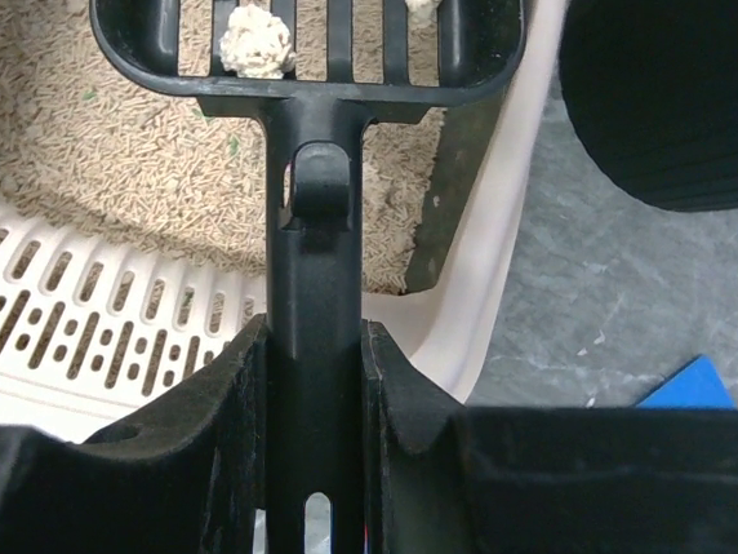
Operator: What distance is the point at (519,96) from the camera at? Report lengths in cm. Number only.
Robot: 22.4
Operator: Give me the range from the camera to the point at (39,222). Report lengths in cm. Number only.
Robot: 21.1
Operator: From where this photo was taken, how far away is the point at (316,429)? Report lengths in cm. Number only.
Robot: 12.0
Operator: Check which of the point at (210,508) and the point at (134,274) is farther from the camera.
Robot: point at (134,274)
Operator: Estimate the distance between the camera and the point at (314,253). Report lengths in cm. Number only.
Robot: 12.2
